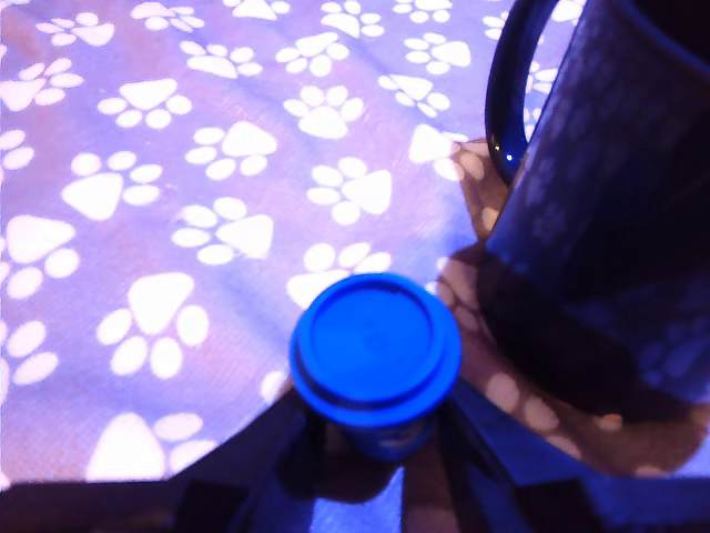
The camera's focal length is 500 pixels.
Query: Would you mind estimating how wide the coffee capsule is? Answer in centimeters.
Result: 3.1
Query: Distance from the coffee cup at (621, 222) to the coffee capsule at (375, 348)? Answer in centimeters.
Result: 5.4
